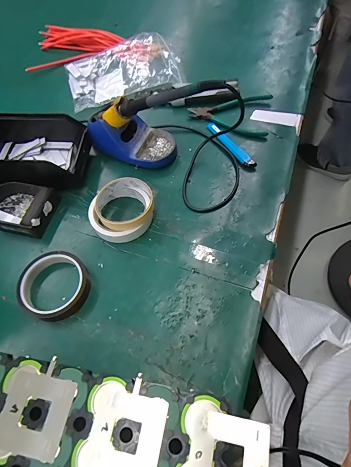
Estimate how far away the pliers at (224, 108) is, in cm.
55.4
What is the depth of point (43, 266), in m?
0.403
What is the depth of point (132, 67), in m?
0.603
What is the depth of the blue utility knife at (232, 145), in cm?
51.9
